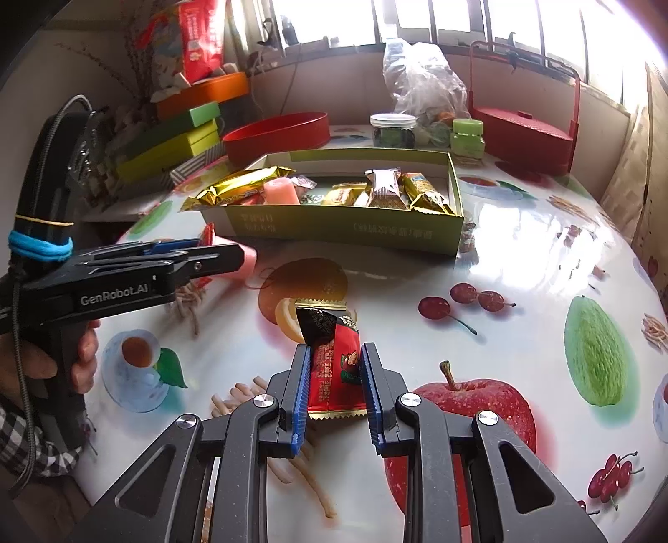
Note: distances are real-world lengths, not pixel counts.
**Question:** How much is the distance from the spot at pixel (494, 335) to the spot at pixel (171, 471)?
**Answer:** 169mm

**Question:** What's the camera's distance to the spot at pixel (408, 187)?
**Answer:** 213mm

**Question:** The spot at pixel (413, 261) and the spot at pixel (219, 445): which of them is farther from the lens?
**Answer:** the spot at pixel (413, 261)

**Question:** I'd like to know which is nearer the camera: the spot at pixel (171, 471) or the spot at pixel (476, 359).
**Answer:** the spot at pixel (171, 471)

